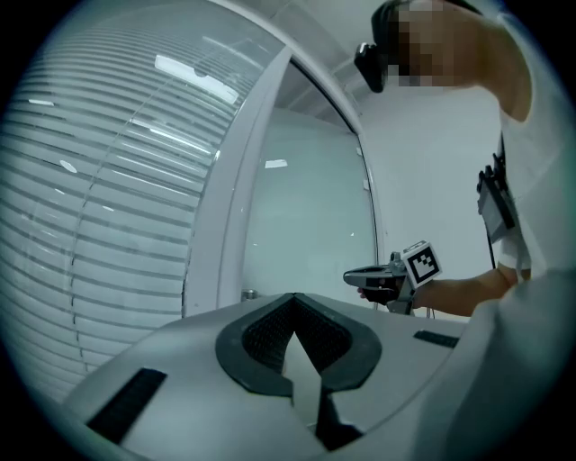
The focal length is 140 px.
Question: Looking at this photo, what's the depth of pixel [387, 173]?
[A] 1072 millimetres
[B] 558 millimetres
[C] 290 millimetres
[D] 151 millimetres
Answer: A

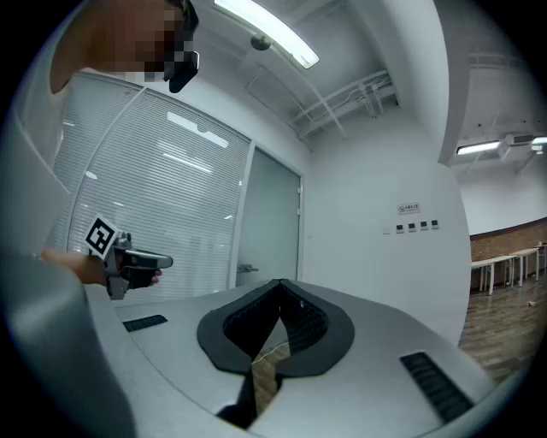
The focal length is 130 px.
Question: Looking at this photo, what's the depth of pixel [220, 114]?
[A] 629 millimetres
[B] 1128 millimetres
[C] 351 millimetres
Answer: B

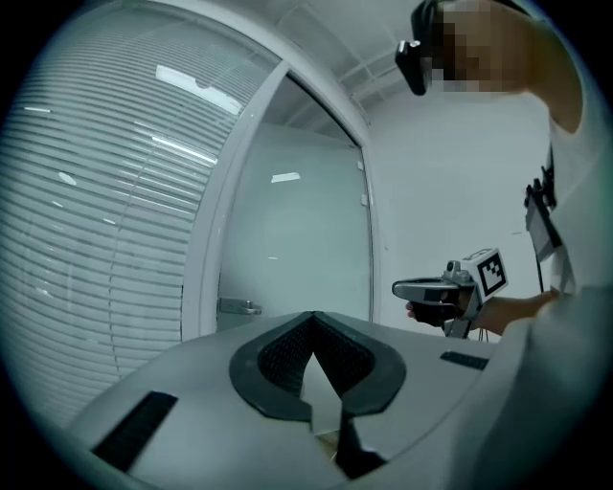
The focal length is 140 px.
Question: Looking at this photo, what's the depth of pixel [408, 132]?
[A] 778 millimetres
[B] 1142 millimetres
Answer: B

